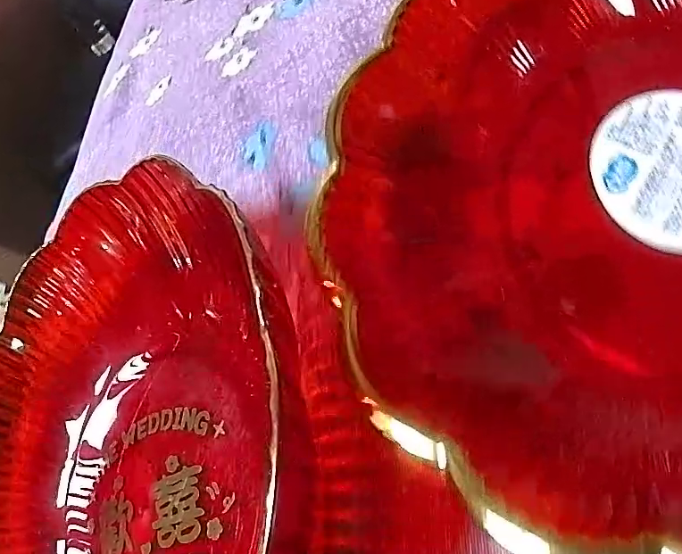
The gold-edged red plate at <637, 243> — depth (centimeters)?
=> 10.4cm
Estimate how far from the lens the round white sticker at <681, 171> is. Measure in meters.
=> 0.103m
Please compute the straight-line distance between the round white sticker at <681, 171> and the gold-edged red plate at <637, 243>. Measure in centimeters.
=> 2.1cm
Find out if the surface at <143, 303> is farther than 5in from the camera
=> Yep
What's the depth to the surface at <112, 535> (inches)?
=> 6.2in
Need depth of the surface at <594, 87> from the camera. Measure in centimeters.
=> 12.4cm
